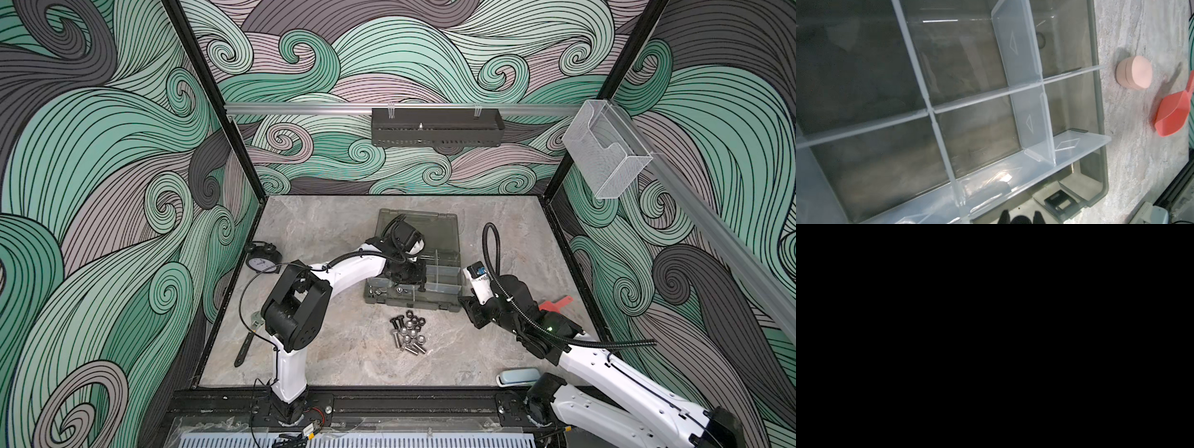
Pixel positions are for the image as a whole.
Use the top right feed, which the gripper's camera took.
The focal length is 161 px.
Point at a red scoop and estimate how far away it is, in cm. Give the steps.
Position in the image: (1173, 112)
Opposite edges: (1164, 97), (1190, 106)
Size in pixels = √((1190 - 1164)² + (106 - 97)²) = 28 px
Real size ≈ 5.1 cm
Depth = focal length · real size / size in pixels = 161 · 5.1 / 28 = 29.3 cm
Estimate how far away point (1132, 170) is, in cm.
30.1
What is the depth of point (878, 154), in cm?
11.9
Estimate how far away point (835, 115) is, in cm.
10.6
